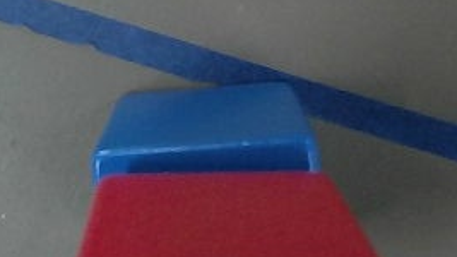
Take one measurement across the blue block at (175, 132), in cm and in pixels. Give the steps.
Physical size ≈ 4.7 cm
Endpoints: (101, 136), (308, 126)
Size in the image = √((308 − 101)² + (136 − 126)²) = 207 px
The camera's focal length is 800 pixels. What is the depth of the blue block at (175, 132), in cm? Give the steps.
Depth = focal length × physical size / size in the image = 800 × 4.7 / 207 = 18.2 cm
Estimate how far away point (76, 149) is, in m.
0.225
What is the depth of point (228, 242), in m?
0.132
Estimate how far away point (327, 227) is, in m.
0.138
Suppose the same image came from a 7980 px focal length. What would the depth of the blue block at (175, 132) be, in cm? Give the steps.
Depth = focal length × physical size / size in the image = 7980 × 4.7 / 207 = 181.2 cm
